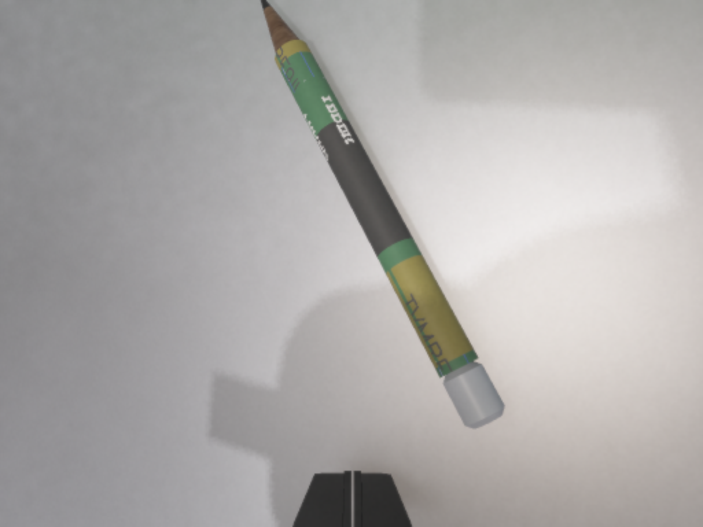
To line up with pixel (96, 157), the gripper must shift left.
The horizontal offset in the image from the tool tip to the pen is 6 millimeters to the right.
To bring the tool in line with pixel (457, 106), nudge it right.
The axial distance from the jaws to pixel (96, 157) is 52 millimeters.
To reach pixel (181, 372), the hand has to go left.
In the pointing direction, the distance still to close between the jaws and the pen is 8 millimeters.
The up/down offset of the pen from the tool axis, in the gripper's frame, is 44 millimeters up.
